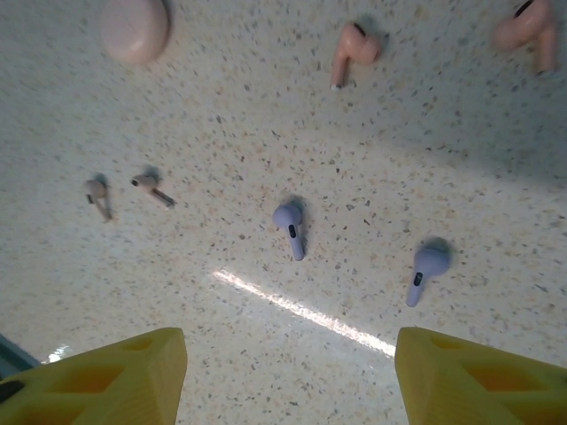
In this photo, would you say the pinkish-beige earbud at (359, 48) is down or up from the purple earbud at (286, 217)?
1: up
2: down
1: up
Tell me: does a rightward step of the gripper take it away from the pinkish-beige earbud at (359, 48)?
1: No
2: Yes
1: No
